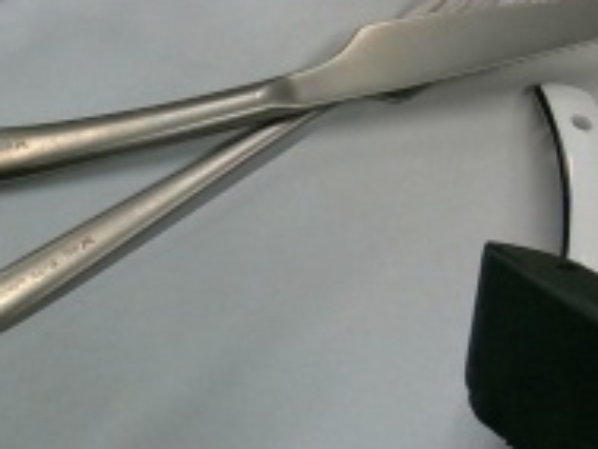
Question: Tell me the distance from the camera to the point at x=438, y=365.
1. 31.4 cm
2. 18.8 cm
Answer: 2

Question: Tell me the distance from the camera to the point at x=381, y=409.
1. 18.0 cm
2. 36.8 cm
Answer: 1

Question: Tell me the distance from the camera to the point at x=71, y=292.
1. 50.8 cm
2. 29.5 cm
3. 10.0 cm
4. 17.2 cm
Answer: 4

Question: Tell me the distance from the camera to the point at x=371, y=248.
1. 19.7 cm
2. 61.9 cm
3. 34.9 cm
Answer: 1

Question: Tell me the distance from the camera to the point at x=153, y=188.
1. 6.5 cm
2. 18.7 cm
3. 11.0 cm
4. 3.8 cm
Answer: 2

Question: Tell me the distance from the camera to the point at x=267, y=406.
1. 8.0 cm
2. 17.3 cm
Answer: 2

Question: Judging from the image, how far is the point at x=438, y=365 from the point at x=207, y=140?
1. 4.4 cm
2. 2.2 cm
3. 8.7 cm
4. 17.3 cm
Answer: 3

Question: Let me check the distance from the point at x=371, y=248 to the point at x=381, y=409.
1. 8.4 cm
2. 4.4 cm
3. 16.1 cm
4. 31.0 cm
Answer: 2

